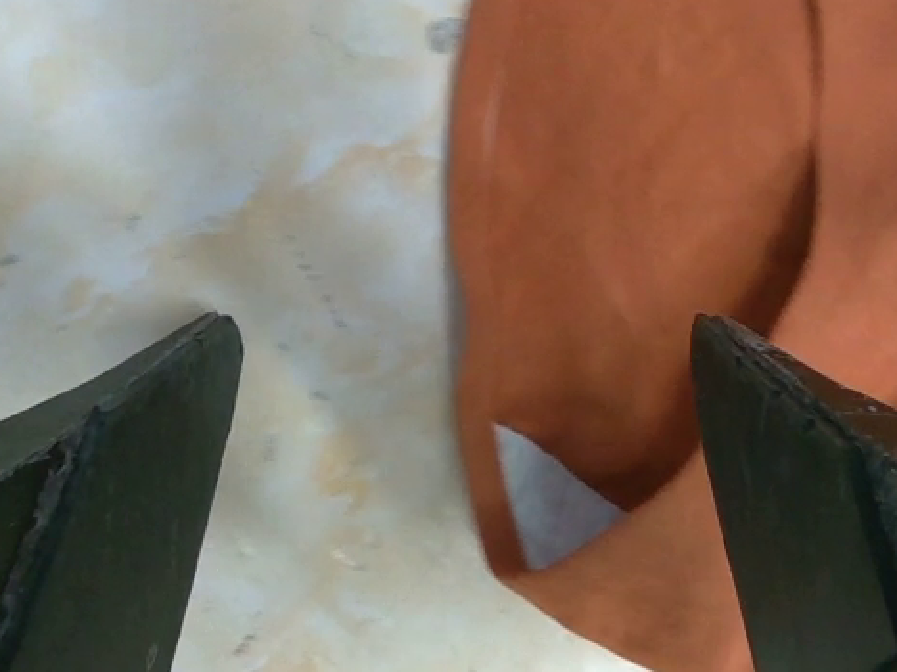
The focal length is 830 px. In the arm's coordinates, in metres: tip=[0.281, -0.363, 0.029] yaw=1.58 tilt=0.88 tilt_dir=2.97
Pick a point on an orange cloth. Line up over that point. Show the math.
Orange cloth: pixel (855, 108)
Where the gripper would land: (445, 328)
Error right in the image ~ 0.089 m
Error up in the image ~ 0.045 m
Image right, in the arm's axes = (cos(yaw), sin(yaw)) = (cos(1.58), sin(1.58)) = (-0.009, 1.000)
Image up, in the arm's axes = (-sin(yaw), cos(yaw)) = (-1.000, -0.009)
Move = error right * image right + error up * image up = 0.089 * (-0.009, 1.000) + 0.045 * (-1.000, -0.009) = (-0.046, 0.089) m
New position = tip + move = (0.281, -0.363) + (-0.046, 0.089) = (0.235, -0.274) m
Length of the move = sqrt((-0.046)**2 + 0.089**2) = 0.100 m
Lined up already (within 0.02 m)? 0.100 >= 0.02, so no
